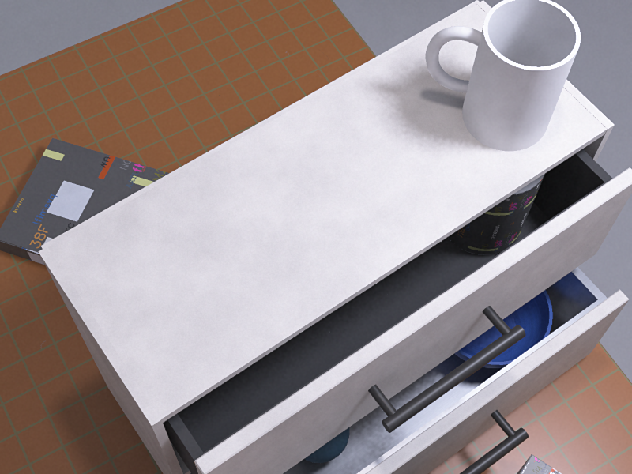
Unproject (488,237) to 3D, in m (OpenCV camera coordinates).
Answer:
(0.148, 0.000, 0.807)

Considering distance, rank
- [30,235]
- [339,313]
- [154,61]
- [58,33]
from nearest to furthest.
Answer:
1. [339,313]
2. [30,235]
3. [154,61]
4. [58,33]

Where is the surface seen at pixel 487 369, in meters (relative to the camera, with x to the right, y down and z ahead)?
(0.170, 0.131, 0.935)

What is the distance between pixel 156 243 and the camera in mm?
686

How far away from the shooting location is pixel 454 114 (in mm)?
747

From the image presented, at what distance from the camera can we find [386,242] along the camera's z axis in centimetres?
68.9

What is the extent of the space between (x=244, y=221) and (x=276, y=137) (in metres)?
0.078

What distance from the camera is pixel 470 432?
85.3cm

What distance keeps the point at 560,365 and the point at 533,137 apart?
26.0cm

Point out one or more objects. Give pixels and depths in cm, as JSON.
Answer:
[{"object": "mug", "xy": [505, 86], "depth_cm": 66.7}]

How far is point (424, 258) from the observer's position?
83.7cm

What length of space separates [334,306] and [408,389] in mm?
288

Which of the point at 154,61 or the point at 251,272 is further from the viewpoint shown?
the point at 154,61

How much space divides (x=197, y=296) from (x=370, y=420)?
308 mm

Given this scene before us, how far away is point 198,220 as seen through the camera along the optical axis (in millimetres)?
696

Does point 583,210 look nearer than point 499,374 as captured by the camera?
Yes

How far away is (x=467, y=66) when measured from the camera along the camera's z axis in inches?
30.31

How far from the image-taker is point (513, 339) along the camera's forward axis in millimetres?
728
